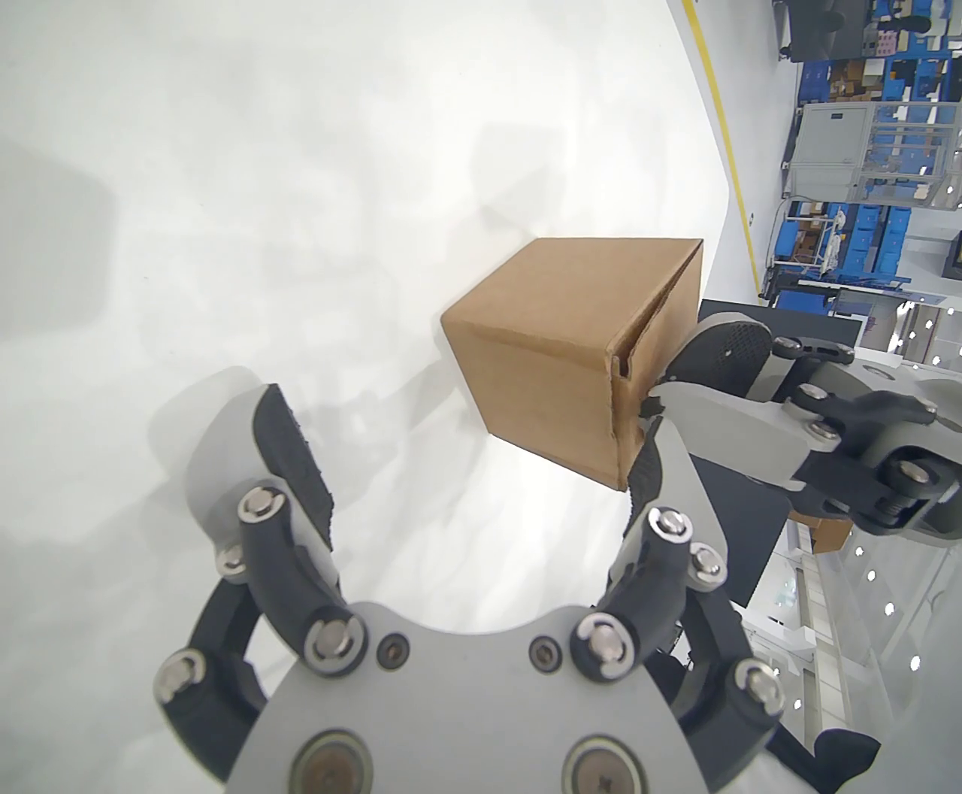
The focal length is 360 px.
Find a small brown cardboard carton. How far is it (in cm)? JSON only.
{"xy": [557, 353], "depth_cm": 11.8}
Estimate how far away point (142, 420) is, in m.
0.092
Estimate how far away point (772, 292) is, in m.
5.336
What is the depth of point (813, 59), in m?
2.749
